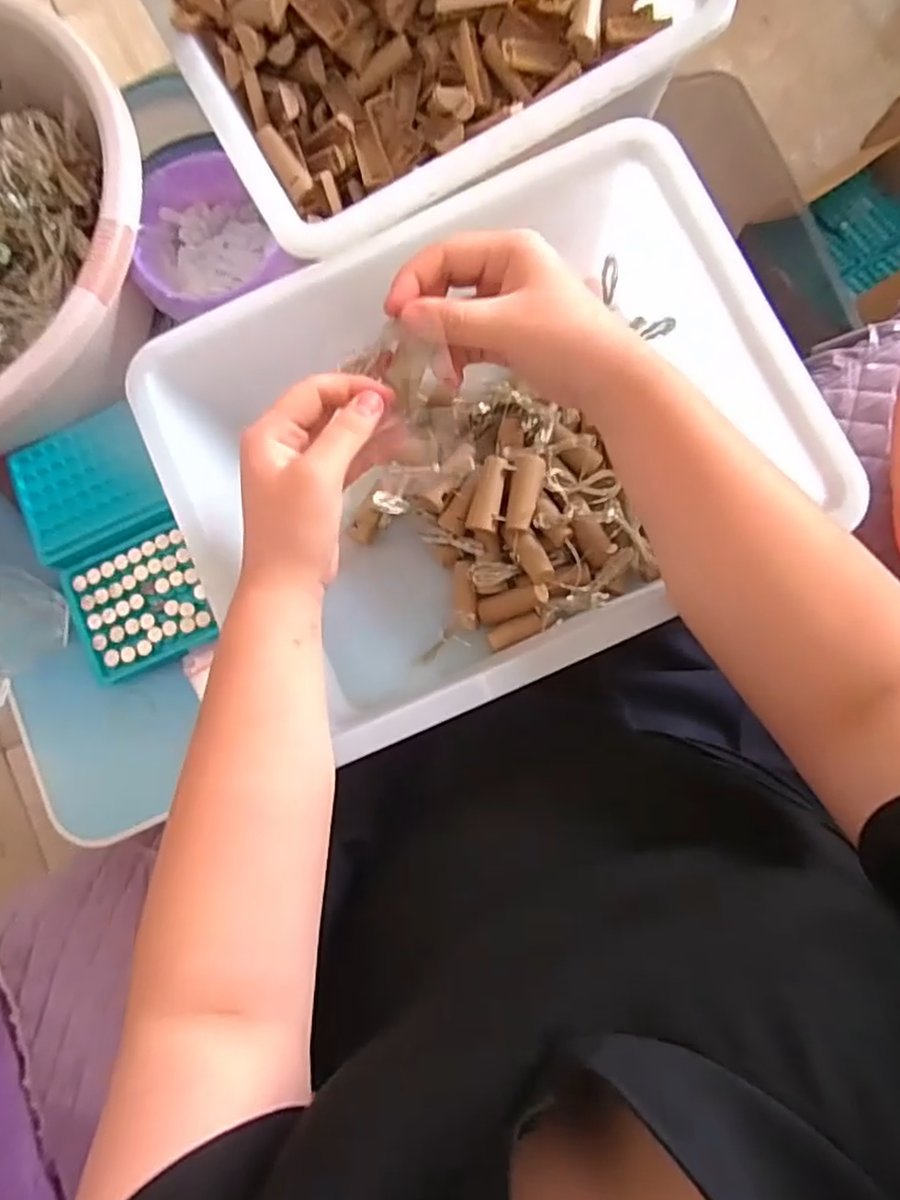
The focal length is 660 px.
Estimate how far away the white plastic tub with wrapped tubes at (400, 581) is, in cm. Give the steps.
Edge pixels: (203, 591), (777, 316)
Physical span ≈ 43.2 cm
Span in the image = √((777 − 203)² + (591 − 316)²) = 636 px
Depth = focal length × physical span ÷ span in the image = 660 × 43.2 ÷ 636 = 44.8 cm
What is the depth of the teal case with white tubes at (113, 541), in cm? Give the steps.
Edge pixels: (62, 429), (161, 666)
Physical span ≈ 19.1 cm
Span in the image = √((161 − 62)² + (666 − 429)²) = 257 px
Depth = focal length × physical span ÷ span in the image = 660 × 19.1 ÷ 257 = 49.1 cm
